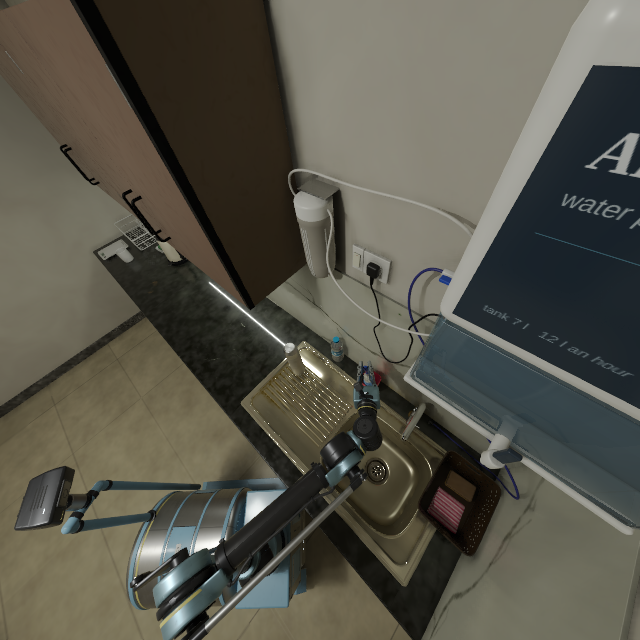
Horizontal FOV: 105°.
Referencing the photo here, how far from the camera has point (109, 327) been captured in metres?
2.580

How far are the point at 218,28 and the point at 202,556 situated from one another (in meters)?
1.036

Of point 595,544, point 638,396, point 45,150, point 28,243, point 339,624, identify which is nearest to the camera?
point 638,396

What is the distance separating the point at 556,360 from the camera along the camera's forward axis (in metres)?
0.241

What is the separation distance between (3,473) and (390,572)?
3065 mm

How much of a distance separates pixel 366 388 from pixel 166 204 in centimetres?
80.0

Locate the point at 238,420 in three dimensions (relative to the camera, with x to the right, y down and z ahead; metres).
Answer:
(-0.397, 0.490, 1.195)

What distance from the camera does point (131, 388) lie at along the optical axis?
90.81 inches

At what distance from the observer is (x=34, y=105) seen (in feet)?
3.573

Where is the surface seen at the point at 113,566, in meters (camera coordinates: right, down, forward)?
(-1.340, 1.599, 1.591)

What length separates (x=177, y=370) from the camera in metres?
2.363

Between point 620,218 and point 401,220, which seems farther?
point 401,220

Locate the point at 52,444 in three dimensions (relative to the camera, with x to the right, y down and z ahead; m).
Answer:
(-2.275, 1.059, 2.086)

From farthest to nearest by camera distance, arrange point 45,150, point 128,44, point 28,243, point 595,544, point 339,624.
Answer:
1. point 28,243
2. point 45,150
3. point 339,624
4. point 595,544
5. point 128,44

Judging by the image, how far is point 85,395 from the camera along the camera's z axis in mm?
2316

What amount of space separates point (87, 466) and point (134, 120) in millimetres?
2646

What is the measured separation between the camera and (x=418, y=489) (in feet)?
3.492

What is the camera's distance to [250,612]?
1411mm

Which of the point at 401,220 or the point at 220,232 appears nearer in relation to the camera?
the point at 401,220

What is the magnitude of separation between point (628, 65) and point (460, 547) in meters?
1.160

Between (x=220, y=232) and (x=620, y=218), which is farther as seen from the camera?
(x=220, y=232)

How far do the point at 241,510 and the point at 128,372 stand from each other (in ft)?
6.466

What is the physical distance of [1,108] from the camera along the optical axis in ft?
4.882
